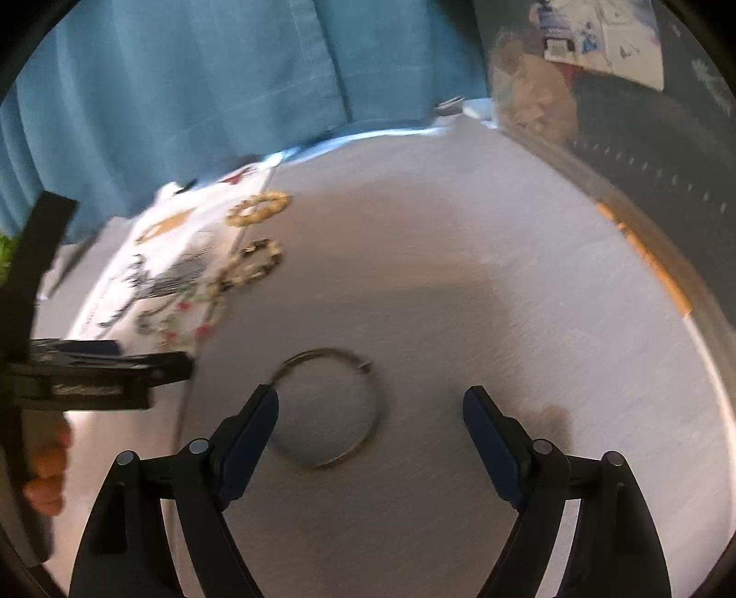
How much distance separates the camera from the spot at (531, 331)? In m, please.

0.137

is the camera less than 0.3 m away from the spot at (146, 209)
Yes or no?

no

